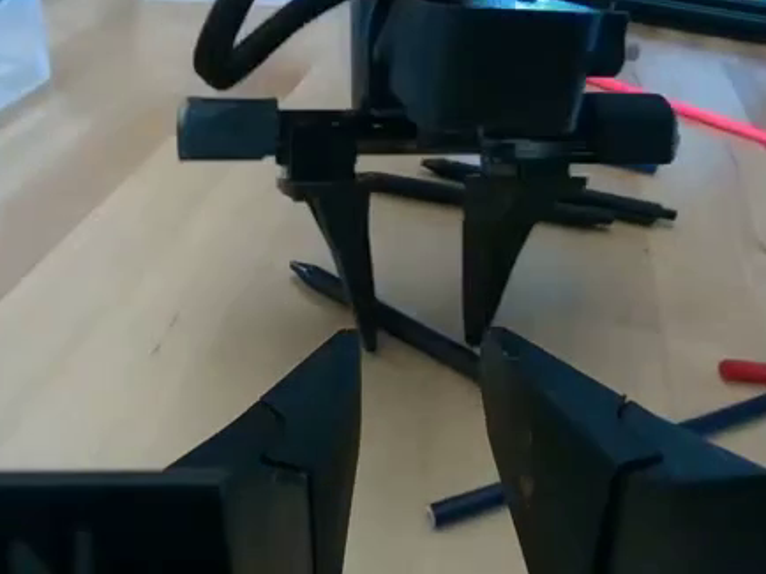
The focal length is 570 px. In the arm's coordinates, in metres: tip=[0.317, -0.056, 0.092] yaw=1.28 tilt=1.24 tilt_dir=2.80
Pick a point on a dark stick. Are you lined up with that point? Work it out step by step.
Dark stick: at (484, 500)
Where the gripper would land if lowered vertically: below the picture
Error right in the picture: about 0.045 m
Error up in the picture: about 0.027 m
Picture right, in the arm's axes = (cos(yaw), sin(yaw)) = (cos(1.28), sin(1.28)) = (0.287, 0.958)
Picture up, in the arm's axes = (-sin(yaw), cos(yaw)) = (-0.958, 0.287)
Move = error right * picture right + error up * picture up = 0.045 * (0.287, 0.958) + 0.027 * (-0.958, 0.287) = (-0.013, 0.051) m
Goal = tip + move = (0.317, -0.056) + (-0.013, 0.051) = (0.304, -0.005) m
Distance to move = sqrt((-0.013)^2 + 0.051^2) = 0.053 m
Lined up (within 0.02 m)? 0.053 >= 0.02, so no
